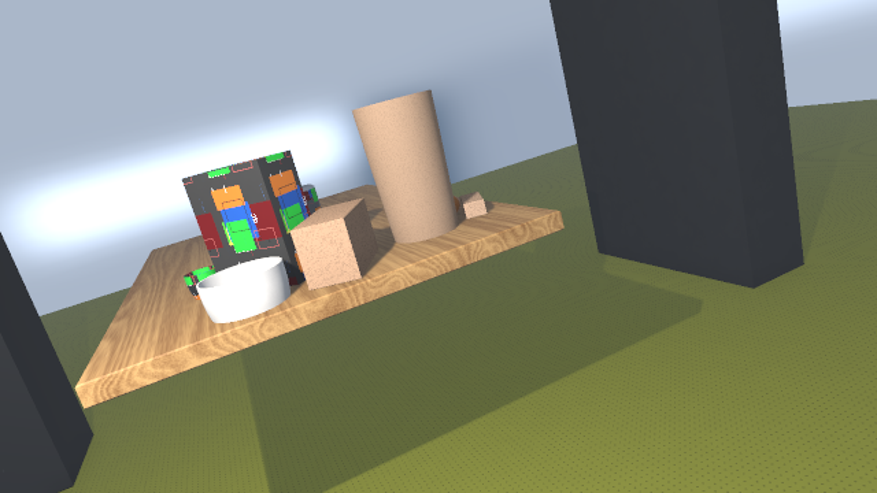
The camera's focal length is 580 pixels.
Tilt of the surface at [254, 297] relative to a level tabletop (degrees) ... 86°
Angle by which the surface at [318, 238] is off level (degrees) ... 90°
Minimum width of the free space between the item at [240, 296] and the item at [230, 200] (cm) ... 0.8 cm
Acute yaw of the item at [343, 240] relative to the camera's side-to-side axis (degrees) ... 87°
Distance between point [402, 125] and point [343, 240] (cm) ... 20.1 cm
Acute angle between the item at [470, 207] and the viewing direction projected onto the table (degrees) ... 2°
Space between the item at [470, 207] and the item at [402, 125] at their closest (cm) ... 1.6 cm
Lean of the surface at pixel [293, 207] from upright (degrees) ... 0°
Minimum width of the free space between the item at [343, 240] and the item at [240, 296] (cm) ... 2.4 cm
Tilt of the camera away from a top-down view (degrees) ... 76°
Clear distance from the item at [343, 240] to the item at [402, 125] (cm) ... 2.8 cm
